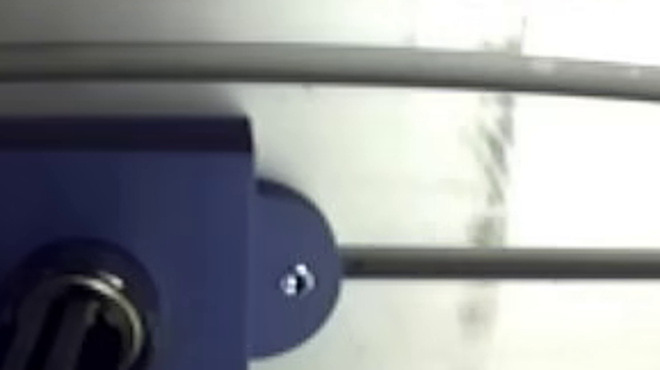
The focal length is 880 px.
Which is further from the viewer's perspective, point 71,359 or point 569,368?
point 569,368

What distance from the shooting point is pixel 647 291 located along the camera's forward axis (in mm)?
232

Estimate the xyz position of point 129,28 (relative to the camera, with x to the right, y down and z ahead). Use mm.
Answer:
(-44, -35, 190)

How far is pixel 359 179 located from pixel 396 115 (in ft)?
0.058

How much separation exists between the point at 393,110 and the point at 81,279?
0.267 ft

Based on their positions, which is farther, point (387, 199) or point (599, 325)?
point (599, 325)

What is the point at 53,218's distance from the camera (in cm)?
18.0

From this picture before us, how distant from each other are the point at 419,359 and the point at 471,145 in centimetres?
6.1

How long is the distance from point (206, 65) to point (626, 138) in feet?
0.347

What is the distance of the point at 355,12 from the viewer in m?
0.195

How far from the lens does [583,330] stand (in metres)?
0.233

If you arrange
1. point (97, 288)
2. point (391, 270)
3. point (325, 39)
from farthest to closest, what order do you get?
point (391, 270) → point (325, 39) → point (97, 288)

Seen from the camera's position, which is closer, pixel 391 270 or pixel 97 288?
pixel 97 288

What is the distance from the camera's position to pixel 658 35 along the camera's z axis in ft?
0.674

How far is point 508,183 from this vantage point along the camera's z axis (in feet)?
0.704

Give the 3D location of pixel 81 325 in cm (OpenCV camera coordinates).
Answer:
(-4.7, 2.6, 15.9)

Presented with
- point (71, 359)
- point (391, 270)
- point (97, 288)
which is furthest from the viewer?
point (391, 270)

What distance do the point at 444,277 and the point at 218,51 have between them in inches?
3.17

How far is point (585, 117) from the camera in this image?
0.690ft

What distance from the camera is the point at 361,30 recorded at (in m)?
0.197

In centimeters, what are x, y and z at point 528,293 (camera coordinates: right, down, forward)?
(5.3, 2.8, 22.7)

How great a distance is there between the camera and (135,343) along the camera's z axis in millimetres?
177
